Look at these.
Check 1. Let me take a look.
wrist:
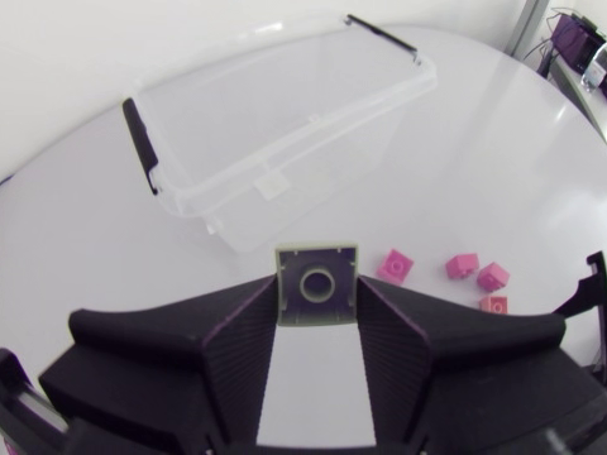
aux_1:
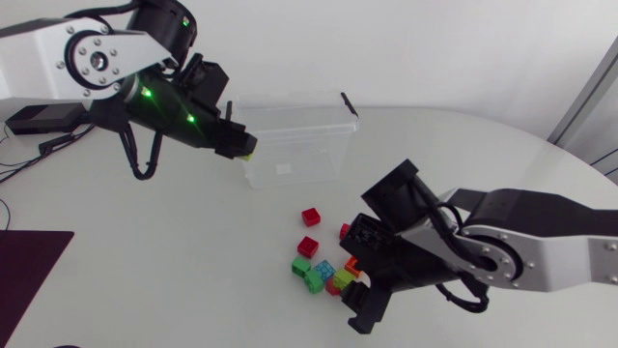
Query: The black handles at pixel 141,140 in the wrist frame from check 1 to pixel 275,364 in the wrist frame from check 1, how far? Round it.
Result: The distance is about 0.25 m.
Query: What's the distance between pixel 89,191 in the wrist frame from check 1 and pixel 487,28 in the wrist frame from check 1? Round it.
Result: ~1.39 m
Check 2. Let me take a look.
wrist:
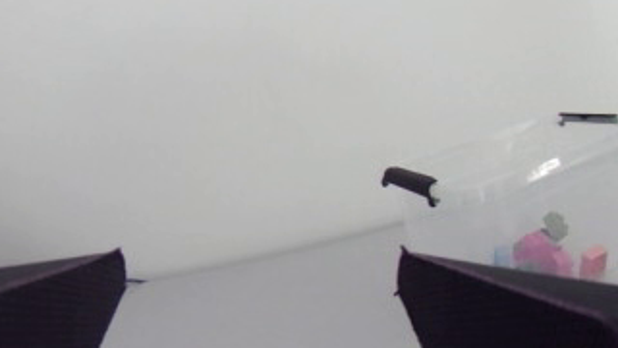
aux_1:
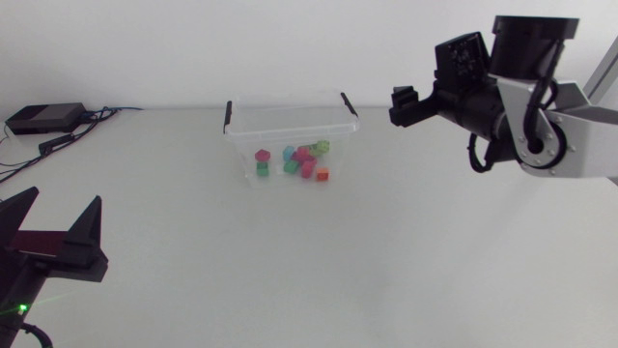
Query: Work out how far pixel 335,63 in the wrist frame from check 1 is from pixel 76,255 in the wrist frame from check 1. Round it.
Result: Somewhere around 0.47 m.
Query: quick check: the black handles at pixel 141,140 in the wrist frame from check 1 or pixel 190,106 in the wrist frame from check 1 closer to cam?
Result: The black handles at pixel 141,140 in the wrist frame from check 1 is closer.
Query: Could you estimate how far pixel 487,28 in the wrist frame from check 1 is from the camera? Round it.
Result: 0.78 m or so.
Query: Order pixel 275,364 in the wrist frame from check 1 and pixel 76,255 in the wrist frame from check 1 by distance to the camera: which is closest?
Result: Pixel 275,364 in the wrist frame from check 1, I think.
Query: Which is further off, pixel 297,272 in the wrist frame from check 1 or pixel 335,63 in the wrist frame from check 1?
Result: It's pixel 335,63 in the wrist frame from check 1.
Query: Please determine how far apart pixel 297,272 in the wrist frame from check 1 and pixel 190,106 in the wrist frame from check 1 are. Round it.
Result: I'd say 0.27 m.
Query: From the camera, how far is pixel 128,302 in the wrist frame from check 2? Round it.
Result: 0.72 m from the camera.
